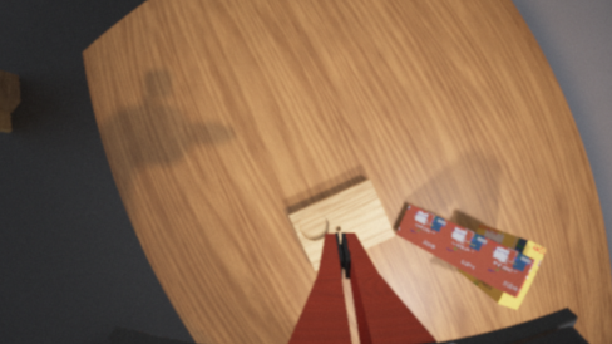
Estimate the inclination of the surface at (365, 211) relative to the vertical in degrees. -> 90
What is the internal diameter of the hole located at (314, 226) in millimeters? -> 41
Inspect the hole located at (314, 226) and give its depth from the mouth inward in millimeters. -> 9
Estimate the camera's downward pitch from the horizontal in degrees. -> 85
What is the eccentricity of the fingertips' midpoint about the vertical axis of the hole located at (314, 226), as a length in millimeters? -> 56
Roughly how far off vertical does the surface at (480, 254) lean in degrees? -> 41
